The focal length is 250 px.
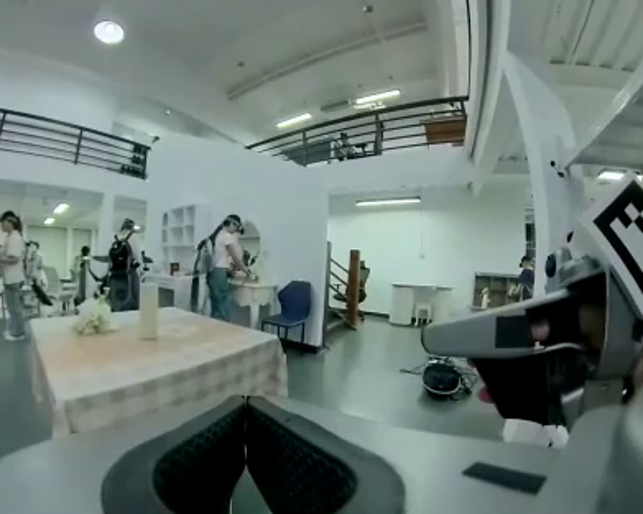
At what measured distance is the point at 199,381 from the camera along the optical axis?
51.8 cm

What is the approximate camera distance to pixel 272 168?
3100 millimetres

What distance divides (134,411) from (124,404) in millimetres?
31

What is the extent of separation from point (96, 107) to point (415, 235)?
7086 mm

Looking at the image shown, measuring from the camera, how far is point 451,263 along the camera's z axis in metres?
4.93

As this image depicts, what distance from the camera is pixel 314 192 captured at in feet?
9.51

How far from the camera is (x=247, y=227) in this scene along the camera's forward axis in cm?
322.6

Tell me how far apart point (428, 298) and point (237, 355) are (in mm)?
4725

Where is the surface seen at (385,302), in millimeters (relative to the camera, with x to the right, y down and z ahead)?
(1342, 931, 5258)

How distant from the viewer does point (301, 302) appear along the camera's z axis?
270.9cm

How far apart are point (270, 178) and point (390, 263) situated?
10.560 feet

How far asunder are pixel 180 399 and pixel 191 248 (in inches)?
133.85

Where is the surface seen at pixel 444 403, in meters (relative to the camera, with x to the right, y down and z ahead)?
(1.047, 1.122, 1.828)

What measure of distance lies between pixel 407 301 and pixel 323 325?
2.57m

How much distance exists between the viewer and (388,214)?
5378 millimetres

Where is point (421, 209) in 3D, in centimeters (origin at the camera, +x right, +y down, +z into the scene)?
(205.0, -96.1, 517.6)

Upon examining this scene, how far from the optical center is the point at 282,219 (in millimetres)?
3016

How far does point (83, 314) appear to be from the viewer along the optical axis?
0.55m
